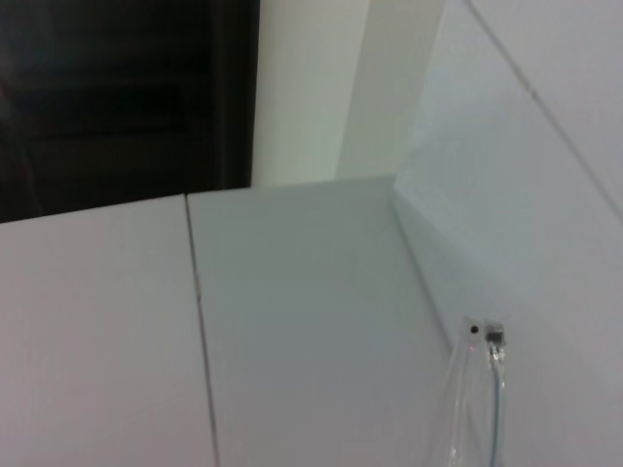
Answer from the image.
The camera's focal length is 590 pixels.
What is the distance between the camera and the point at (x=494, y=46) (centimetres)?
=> Its depth is about 65.3 cm.
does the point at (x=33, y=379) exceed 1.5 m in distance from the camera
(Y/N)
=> N
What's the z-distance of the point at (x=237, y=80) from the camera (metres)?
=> Close to 2.514 m.
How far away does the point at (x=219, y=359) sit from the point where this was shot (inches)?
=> That's 31.2 in.
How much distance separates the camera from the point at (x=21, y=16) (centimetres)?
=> I'd estimate 238.9 cm.
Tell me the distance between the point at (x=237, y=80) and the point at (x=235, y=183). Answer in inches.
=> Close to 21.8 in.
